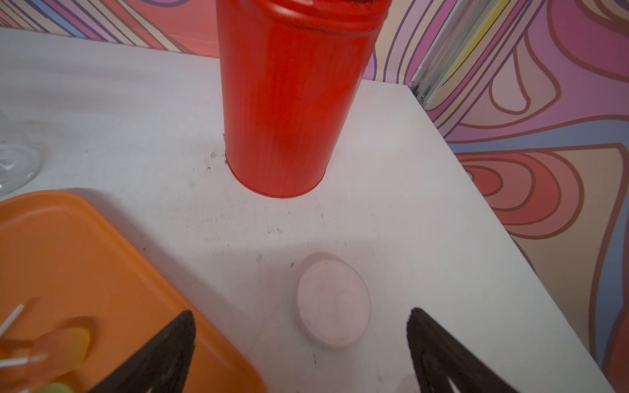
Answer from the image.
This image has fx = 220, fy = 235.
In this image, the round white lid sits on the gripper's right.
The sideways correction needed to align the end effector with the red cup is 1.0 centimetres to the left.
From where the picture was taken, the round white lid is about 15.6 centimetres away.
The red cup lies ahead of the gripper tips, along the gripper axis, by 8.0 centimetres.
